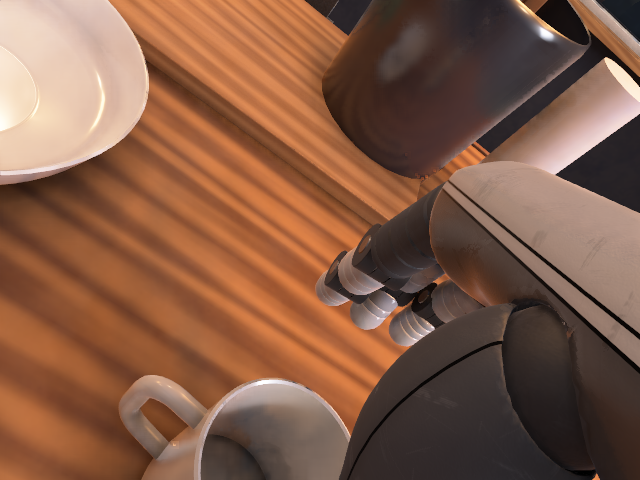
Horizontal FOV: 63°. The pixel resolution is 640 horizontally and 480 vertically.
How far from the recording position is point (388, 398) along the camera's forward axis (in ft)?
0.36

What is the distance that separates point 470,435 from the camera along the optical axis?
0.10 m

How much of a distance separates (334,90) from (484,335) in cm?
49.8

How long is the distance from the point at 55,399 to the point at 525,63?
0.45m

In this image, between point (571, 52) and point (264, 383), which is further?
point (571, 52)

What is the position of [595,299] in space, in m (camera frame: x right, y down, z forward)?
(0.048, 0.010, 0.090)

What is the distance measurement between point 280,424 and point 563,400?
237mm

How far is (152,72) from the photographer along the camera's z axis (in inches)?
19.02

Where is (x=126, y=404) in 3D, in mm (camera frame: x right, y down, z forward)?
(-99, 85, 267)

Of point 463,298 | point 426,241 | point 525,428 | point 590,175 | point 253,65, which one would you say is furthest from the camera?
point 590,175

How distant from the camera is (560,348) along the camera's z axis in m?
0.09

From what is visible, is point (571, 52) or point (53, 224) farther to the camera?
point (571, 52)

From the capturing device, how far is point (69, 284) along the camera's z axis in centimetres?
33.4

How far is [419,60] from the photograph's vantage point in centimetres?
48.5

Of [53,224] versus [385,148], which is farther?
[385,148]

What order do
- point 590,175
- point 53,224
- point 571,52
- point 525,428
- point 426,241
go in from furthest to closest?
point 590,175
point 571,52
point 53,224
point 426,241
point 525,428

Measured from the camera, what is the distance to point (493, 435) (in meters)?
0.10

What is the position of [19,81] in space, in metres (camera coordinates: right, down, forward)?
(-0.224, -0.118, 0.388)

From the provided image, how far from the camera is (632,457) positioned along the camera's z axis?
0.250ft

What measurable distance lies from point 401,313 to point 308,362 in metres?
0.14

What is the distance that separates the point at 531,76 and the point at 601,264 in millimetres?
439

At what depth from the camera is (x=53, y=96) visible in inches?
15.48

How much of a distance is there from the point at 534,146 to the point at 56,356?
1.724 ft
